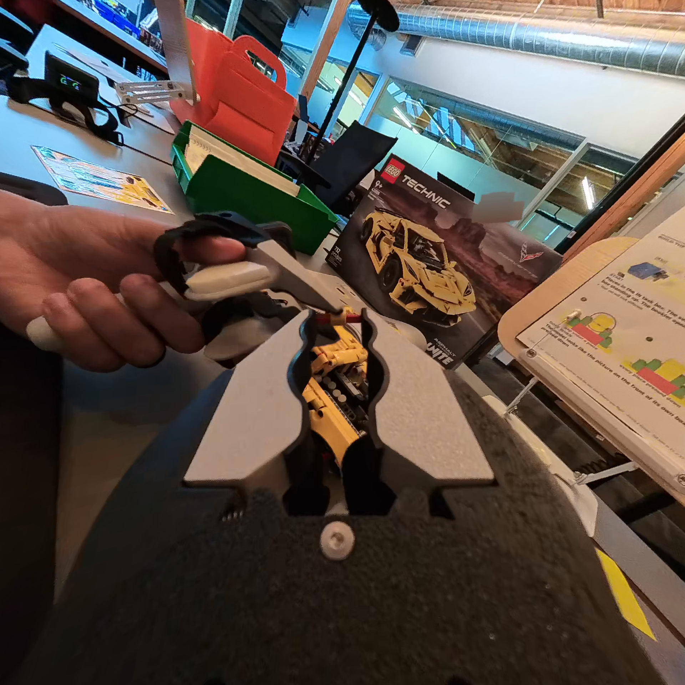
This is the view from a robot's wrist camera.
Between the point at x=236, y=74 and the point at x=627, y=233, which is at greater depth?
The point at x=627, y=233.

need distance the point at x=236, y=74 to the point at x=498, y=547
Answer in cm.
Around 114.5cm.

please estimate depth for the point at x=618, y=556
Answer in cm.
Around 38.4cm.

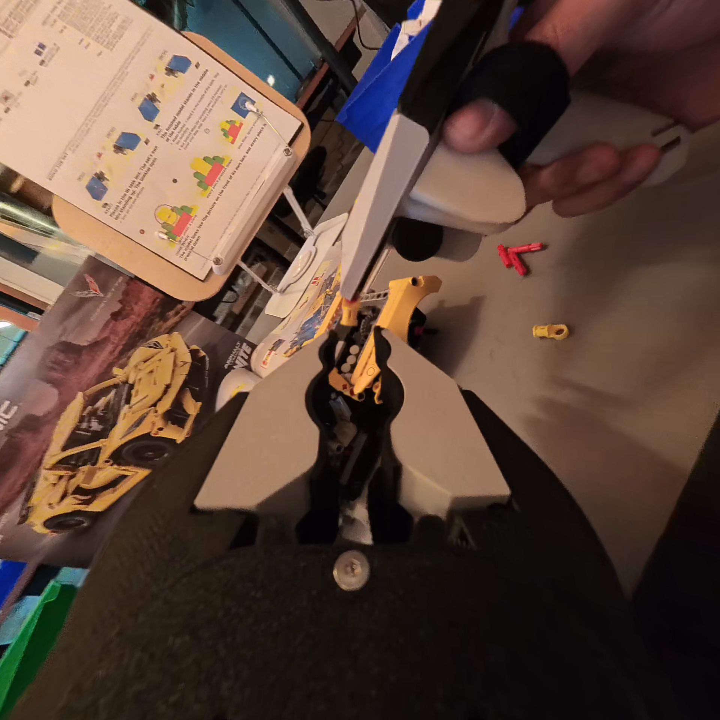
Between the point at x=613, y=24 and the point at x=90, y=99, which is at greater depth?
The point at x=90, y=99.

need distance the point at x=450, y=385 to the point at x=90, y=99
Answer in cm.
Around 62.2cm.

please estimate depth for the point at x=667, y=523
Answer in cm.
Around 10.2cm.

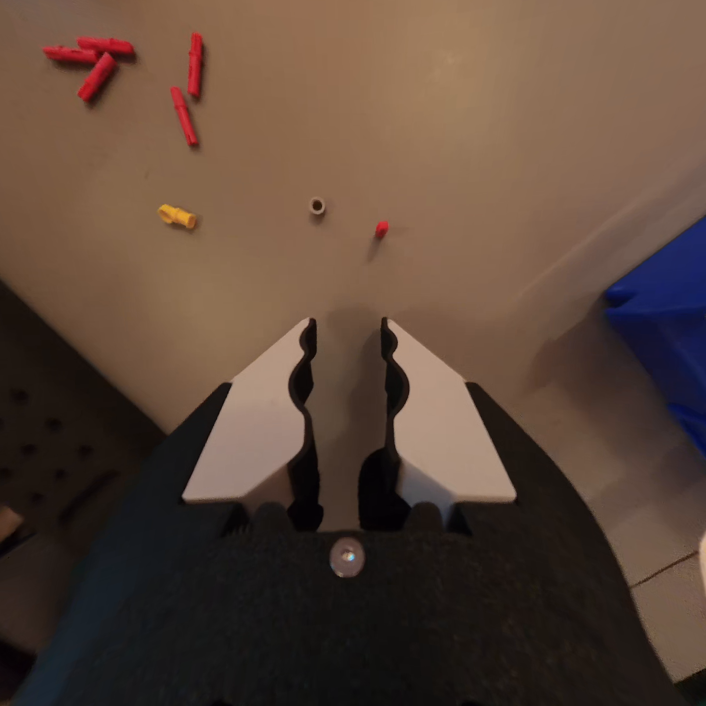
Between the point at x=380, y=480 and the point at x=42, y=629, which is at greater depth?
The point at x=42, y=629.

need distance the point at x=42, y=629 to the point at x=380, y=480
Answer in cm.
Around 31.4cm.

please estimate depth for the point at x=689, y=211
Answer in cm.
Around 14.8cm.

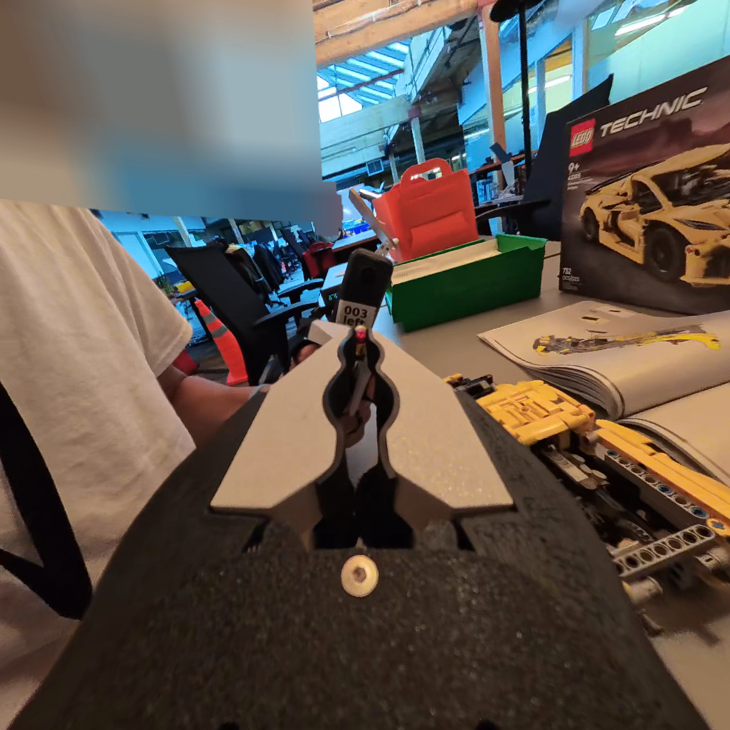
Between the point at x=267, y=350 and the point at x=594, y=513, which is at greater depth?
The point at x=267, y=350.

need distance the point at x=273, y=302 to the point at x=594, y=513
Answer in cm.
Around 377.3cm.

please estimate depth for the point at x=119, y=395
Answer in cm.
Around 24.5cm.

